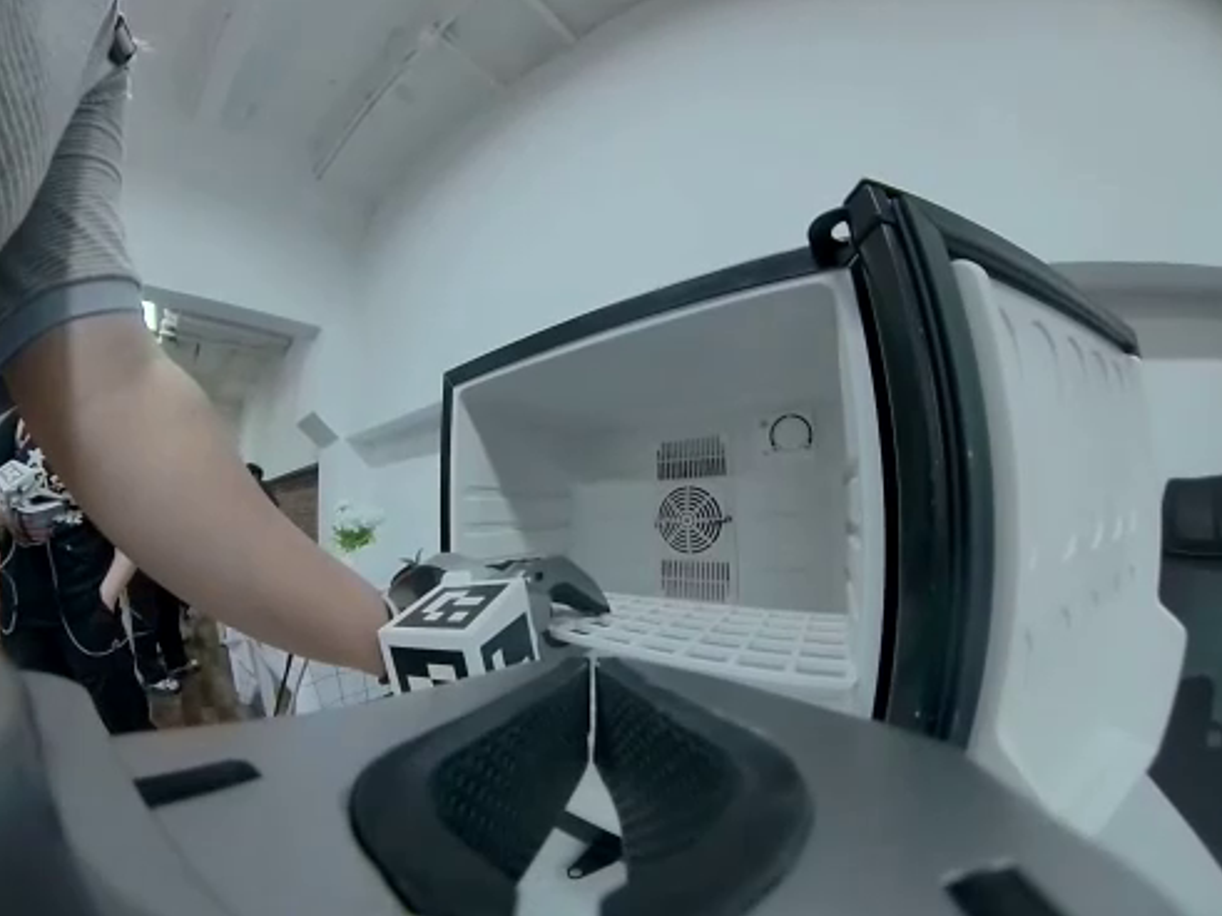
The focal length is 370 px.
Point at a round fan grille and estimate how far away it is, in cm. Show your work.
Pixel: (693, 516)
Endpoints: (666, 495), (713, 543)
Span in pixels = √((713 − 666)² + (543 − 495)²) = 67 px
Actual span ≈ 8.4 cm
Depth = focal length × actual span / span in pixels = 370 × 8.4 / 67 = 46.4 cm
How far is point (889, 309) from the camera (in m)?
0.149
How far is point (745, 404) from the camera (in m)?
0.413
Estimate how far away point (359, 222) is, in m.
2.087
